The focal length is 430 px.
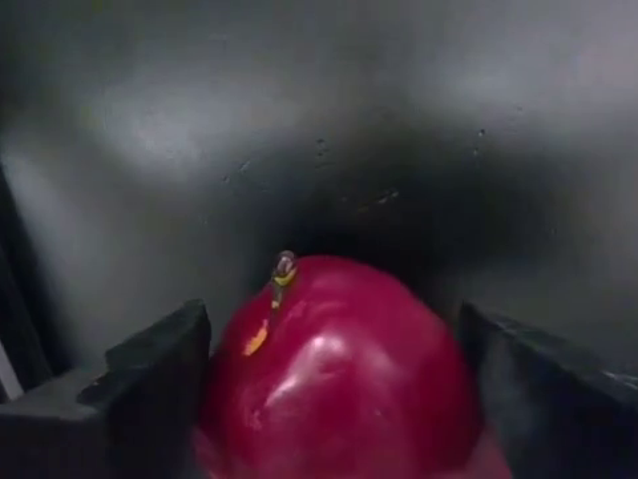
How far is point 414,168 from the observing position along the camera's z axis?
0.121 m

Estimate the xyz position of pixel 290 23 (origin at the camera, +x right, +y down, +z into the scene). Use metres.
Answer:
(-0.008, -0.056, 0.112)

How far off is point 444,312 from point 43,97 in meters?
0.140

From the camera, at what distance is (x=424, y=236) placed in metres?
0.128

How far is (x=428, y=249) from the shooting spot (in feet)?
0.424

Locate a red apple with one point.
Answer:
[332,373]

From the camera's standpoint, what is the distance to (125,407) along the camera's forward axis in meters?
0.063

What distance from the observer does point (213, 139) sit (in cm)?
12.5

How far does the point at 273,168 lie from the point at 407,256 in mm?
48

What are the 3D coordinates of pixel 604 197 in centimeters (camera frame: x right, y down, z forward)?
(7.6, -1.1, 11.8)

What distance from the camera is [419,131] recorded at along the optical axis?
11.7 cm

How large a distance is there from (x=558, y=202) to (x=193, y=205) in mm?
106

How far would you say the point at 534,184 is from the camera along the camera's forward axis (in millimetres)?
119

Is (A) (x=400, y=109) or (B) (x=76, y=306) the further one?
(B) (x=76, y=306)

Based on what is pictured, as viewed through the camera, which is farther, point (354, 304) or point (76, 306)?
point (76, 306)

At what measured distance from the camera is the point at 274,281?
0.312 ft

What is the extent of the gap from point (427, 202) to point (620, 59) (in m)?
0.056
